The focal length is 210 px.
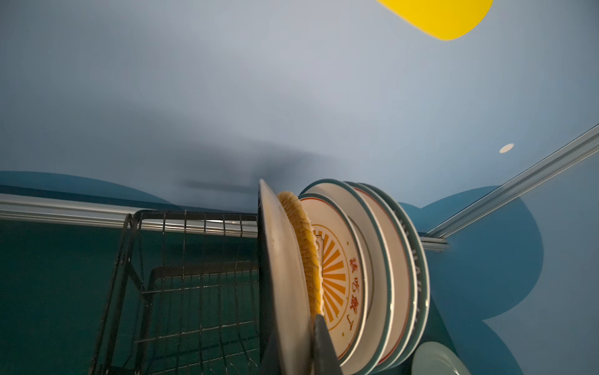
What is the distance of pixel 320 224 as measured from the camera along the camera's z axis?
24.7 cm

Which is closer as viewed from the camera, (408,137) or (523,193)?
(408,137)

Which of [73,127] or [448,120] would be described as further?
[448,120]

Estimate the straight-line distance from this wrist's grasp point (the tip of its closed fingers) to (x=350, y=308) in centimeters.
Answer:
12.5

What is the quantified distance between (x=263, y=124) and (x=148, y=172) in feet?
0.752

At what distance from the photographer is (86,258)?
400 mm

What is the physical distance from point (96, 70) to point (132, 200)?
0.255 metres

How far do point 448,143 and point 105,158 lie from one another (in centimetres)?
63.3

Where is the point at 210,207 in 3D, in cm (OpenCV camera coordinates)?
(-19.7, 0.1, 48.7)

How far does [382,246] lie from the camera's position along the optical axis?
0.564 feet

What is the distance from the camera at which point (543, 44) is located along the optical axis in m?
0.298

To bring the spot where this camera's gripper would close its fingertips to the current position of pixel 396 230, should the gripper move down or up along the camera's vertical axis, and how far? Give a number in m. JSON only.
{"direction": "up", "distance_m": 0.031}

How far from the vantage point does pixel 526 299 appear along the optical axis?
54.3 cm

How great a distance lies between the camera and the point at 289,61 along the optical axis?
10.55 inches

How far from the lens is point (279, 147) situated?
1.241ft

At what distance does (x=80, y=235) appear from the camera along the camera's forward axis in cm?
41.5

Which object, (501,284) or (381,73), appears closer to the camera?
(381,73)

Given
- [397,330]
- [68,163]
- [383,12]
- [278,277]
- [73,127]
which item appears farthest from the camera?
[68,163]

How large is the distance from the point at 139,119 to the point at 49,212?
0.754 ft

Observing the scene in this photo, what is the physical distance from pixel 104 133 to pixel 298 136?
0.293m

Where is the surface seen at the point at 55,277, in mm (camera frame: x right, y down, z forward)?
(-425, 112, 371)

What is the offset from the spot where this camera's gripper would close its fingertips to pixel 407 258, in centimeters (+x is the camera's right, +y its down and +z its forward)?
(9.7, -1.0, 8.5)

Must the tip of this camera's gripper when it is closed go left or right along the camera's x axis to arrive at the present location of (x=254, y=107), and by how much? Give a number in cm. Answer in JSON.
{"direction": "left", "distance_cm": 6.1}

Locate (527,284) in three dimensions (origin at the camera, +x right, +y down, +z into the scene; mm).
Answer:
(604, 182, 544)

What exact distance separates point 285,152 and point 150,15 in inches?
9.25

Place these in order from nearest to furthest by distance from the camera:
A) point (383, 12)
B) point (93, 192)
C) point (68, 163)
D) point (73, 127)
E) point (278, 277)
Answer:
point (278, 277), point (383, 12), point (73, 127), point (68, 163), point (93, 192)

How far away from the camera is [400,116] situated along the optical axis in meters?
0.362
